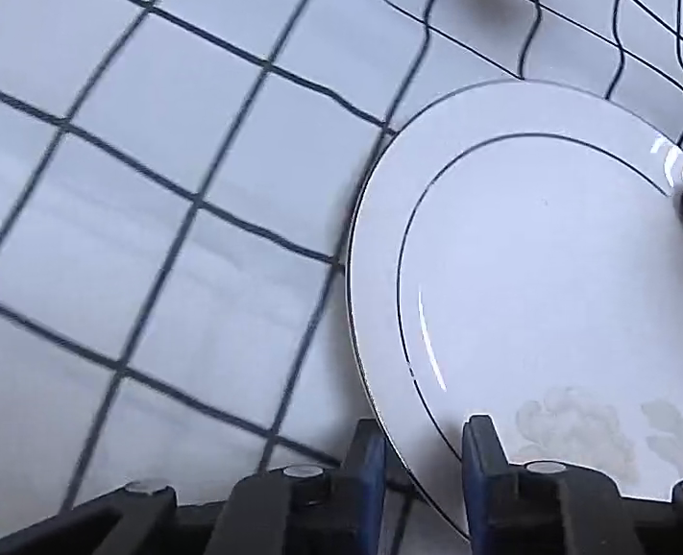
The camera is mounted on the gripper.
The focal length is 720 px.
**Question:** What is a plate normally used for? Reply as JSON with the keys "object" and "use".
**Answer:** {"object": "plate", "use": "holding or serving food"}

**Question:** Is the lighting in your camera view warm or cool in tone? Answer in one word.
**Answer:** Cool

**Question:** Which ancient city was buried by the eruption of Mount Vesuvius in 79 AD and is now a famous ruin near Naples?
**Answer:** Pompeii

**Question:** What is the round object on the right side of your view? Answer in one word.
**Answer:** Plate

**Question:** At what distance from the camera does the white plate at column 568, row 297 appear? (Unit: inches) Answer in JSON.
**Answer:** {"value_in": 7.7}

